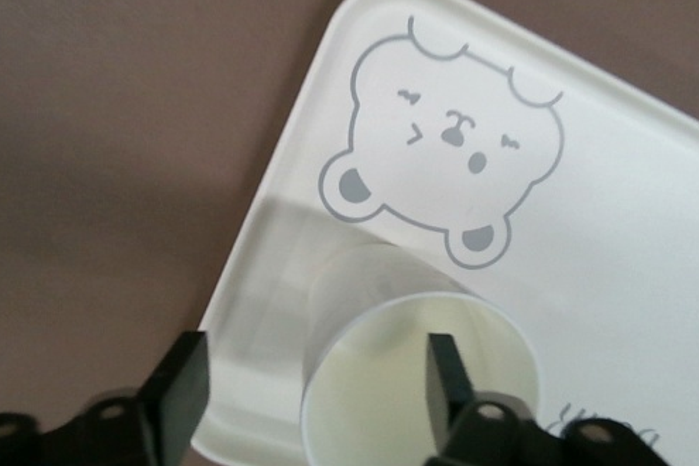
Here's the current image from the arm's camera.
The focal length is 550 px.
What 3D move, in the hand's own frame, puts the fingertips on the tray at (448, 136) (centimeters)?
5.2 centimetres to the right; 7.0 centimetres up; 7.7 centimetres forward.

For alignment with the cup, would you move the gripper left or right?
Right.

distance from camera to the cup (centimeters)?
15.8 centimetres.

